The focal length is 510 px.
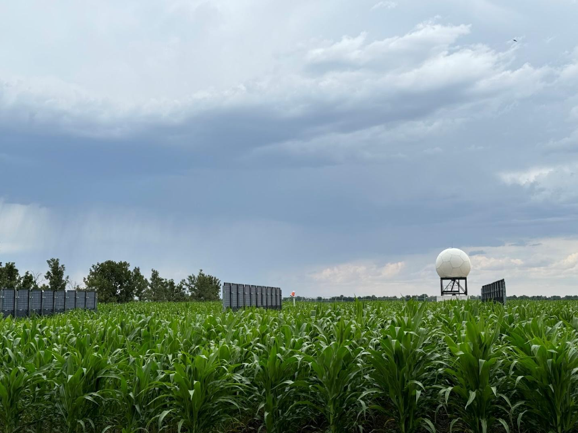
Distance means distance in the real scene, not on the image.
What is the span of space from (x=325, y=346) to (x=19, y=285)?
62.4 m

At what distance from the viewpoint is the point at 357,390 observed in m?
7.04

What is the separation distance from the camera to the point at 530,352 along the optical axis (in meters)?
7.00

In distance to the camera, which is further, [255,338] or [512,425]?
[255,338]

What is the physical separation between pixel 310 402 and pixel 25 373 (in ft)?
13.8

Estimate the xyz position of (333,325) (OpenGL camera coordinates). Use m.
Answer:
(0.76, -1.86, -8.76)

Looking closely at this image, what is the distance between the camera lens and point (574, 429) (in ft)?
22.9

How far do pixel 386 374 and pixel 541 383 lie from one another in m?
1.90

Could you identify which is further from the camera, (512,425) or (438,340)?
(438,340)

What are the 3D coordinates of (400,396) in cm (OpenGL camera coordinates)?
(144, -232, -664)

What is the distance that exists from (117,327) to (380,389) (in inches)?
219

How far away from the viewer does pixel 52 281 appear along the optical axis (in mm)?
66625

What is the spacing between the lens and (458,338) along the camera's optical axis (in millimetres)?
7270

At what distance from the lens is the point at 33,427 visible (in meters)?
7.71

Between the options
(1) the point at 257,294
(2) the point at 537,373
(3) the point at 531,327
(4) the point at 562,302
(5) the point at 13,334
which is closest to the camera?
(2) the point at 537,373

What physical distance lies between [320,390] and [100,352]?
3.56 meters

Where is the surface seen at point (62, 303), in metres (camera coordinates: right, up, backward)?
(-14.00, -5.37, -31.70)

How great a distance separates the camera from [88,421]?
7.27 m

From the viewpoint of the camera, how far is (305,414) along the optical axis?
281 inches

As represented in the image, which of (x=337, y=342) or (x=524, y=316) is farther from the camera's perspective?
(x=524, y=316)

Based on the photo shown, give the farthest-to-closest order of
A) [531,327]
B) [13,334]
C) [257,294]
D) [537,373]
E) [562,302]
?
[257,294], [562,302], [13,334], [531,327], [537,373]

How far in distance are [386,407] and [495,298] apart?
2829 cm

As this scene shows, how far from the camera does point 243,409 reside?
7008mm
